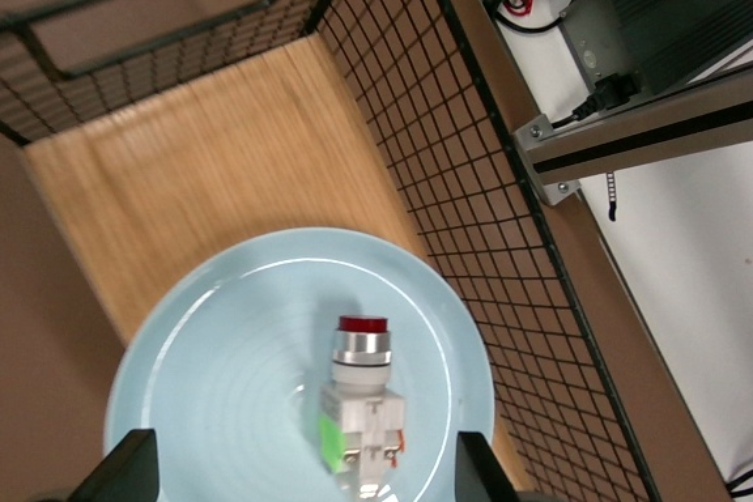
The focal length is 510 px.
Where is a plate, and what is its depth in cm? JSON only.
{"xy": [225, 368], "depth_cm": 23.9}
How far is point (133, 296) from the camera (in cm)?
22.8
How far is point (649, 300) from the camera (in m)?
0.532
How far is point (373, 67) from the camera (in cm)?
23.7
